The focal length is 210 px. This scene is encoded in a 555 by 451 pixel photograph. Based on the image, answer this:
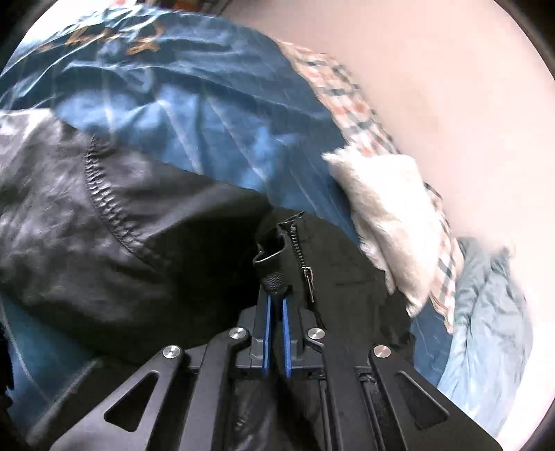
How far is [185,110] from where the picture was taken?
15.8 cm

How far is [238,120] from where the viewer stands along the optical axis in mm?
194

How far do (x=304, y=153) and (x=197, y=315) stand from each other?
217 mm

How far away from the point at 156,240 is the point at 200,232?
2.4 centimetres

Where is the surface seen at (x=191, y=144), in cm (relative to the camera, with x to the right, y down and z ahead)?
(-7.0, -7.1, 15.4)

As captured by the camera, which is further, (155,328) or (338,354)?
(155,328)

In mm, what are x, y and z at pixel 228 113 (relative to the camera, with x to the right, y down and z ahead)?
(-49, -119, 188)

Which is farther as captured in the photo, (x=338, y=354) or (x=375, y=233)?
(x=375, y=233)

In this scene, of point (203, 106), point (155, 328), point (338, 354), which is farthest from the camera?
point (203, 106)

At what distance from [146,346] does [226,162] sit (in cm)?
14.8

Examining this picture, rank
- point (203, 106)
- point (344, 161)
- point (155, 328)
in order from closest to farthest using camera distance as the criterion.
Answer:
point (155, 328), point (203, 106), point (344, 161)

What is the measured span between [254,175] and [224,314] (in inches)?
4.73

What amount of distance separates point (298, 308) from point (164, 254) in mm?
71

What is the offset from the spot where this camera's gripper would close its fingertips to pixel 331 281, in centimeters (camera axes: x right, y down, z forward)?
(4.7, 0.7, 5.6)

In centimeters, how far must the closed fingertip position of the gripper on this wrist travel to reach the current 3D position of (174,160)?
12.1

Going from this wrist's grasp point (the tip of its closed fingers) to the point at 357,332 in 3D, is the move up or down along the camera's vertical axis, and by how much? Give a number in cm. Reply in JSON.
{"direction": "down", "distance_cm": 6.3}

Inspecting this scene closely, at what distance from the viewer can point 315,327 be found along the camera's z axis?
3.22 inches

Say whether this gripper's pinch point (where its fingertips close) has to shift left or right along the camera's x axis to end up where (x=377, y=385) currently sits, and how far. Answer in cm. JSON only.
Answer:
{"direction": "right", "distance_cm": 3.1}

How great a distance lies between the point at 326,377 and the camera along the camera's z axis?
5.4 cm

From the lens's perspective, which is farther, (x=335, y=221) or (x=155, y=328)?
(x=335, y=221)

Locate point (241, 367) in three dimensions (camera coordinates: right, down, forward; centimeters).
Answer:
(-1.2, 4.6, 6.3)

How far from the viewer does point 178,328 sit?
0.100m

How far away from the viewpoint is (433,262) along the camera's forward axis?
0.989 ft

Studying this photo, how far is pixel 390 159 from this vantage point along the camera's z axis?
0.285 m

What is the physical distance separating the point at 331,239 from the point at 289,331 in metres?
0.138

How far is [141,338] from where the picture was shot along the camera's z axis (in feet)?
0.281

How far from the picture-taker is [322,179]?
0.855 feet
